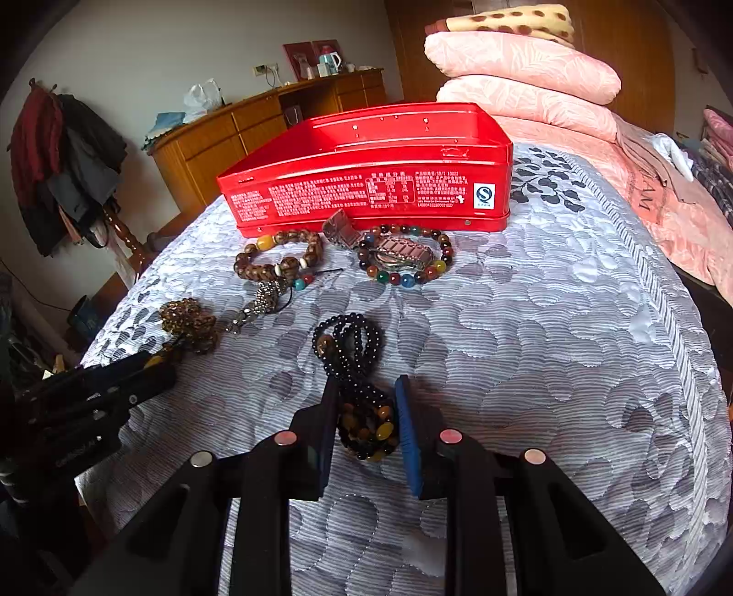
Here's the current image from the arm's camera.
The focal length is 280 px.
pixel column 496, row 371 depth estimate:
0.119 m
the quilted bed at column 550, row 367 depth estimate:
0.114 m
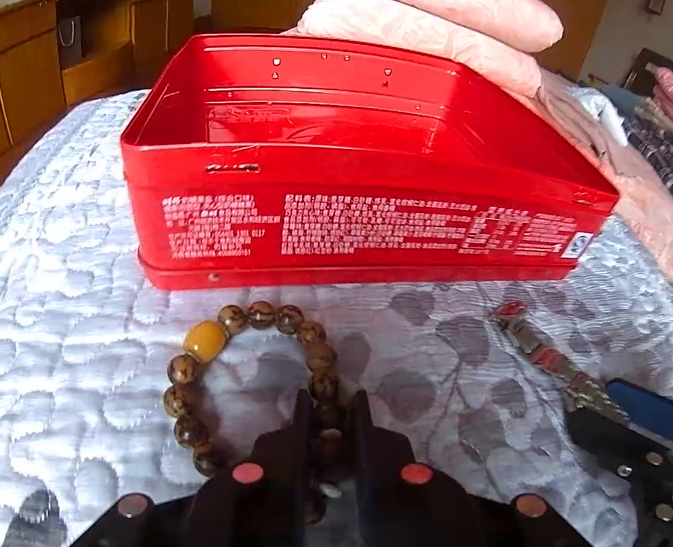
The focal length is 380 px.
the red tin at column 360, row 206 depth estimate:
0.137 m
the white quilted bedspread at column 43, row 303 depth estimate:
0.132 m
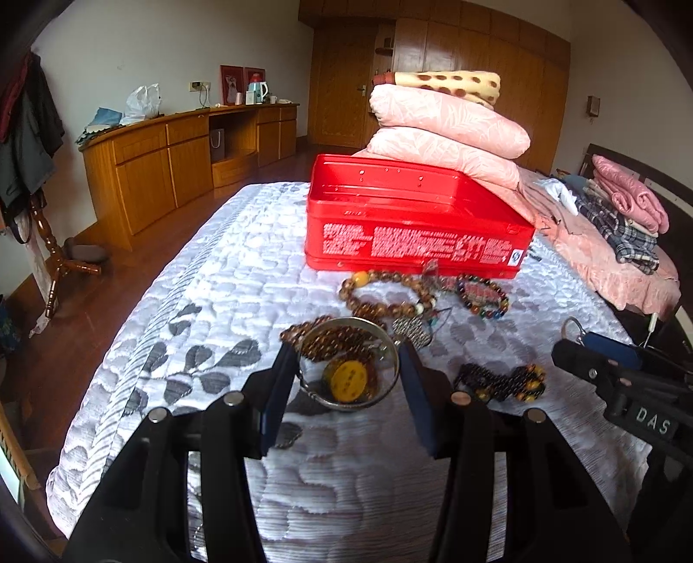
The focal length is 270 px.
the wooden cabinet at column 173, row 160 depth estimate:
1.208 m
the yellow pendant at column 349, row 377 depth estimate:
0.152 m
